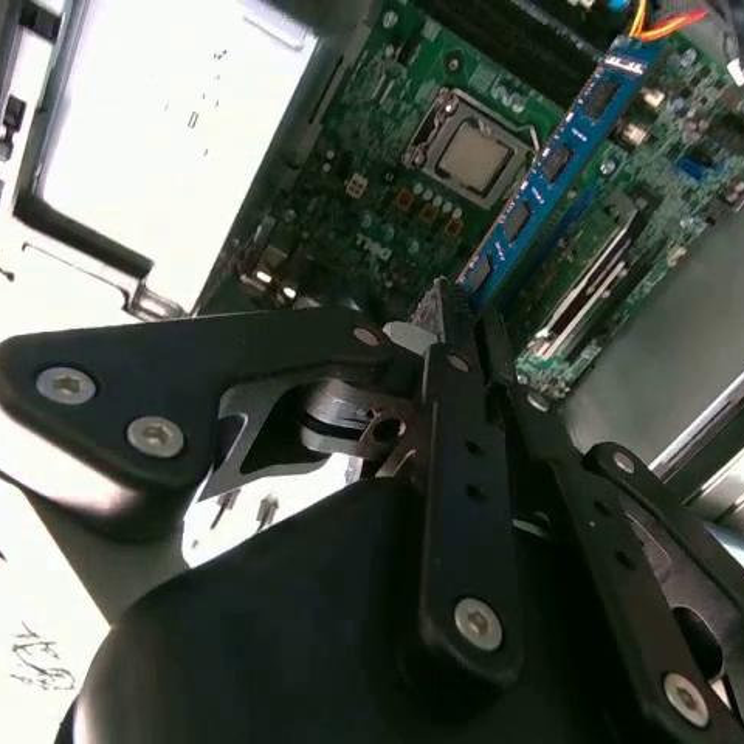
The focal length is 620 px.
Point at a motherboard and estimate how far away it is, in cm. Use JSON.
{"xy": [434, 132], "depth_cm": 36.9}
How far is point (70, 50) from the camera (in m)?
0.225
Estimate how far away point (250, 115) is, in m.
0.237
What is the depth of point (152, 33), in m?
0.222
